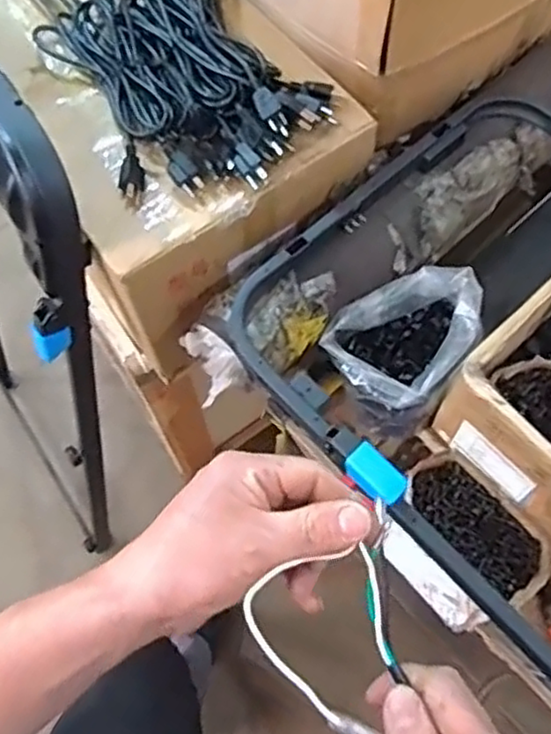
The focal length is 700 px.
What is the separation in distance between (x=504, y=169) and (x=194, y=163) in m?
0.391

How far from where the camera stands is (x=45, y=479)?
5.435 ft

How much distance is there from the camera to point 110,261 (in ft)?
2.281

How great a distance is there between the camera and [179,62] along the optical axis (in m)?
0.759

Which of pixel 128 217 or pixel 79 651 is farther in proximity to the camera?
pixel 128 217

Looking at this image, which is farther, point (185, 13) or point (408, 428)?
point (408, 428)

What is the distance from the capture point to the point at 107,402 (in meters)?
1.706

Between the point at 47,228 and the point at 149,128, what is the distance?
177 mm

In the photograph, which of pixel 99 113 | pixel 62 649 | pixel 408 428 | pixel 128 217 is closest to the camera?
pixel 62 649

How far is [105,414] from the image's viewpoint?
1.701 meters

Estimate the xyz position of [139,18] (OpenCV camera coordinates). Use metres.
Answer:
(-0.162, -0.415, 0.793)

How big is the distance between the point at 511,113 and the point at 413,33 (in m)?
0.178

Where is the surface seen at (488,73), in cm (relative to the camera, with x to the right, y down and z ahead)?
(28.8, -39.7, 89.5)

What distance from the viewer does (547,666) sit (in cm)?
60.5

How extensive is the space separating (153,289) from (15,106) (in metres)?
0.224

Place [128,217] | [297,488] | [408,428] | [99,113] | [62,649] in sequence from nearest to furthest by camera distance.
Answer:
[62,649] → [297,488] → [128,217] → [99,113] → [408,428]

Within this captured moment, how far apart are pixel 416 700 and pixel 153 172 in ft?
1.883

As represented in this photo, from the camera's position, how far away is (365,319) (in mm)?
801

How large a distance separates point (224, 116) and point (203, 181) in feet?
0.259

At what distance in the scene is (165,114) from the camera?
2.485ft

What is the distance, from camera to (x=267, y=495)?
0.413 metres

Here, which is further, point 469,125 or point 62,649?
point 469,125

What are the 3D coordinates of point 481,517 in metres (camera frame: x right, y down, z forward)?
(0.243, 0.173, 0.832)
